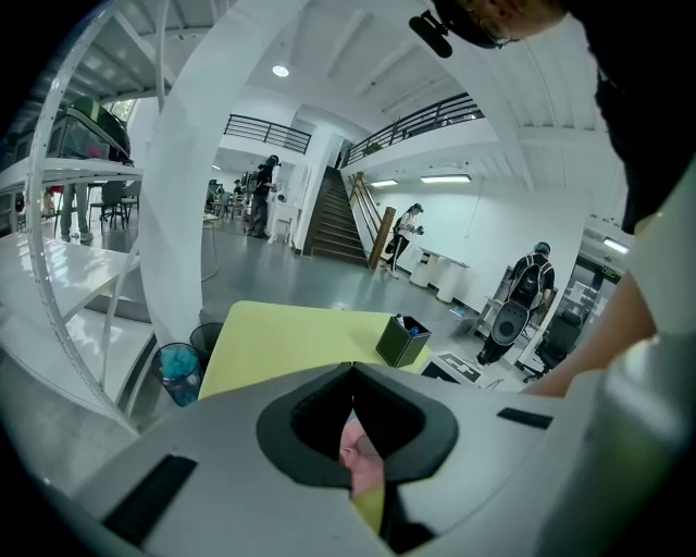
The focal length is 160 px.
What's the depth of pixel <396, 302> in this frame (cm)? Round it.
Approximately 204 cm.
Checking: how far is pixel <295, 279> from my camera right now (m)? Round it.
Somewhere near 1.74 m.
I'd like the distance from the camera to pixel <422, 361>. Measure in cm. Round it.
I'd estimate 45 cm.
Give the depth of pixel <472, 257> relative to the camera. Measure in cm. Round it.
Roughly 261 cm.
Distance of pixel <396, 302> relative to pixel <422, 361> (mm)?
Just about 1636 mm.
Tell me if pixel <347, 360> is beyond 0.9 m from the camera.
no
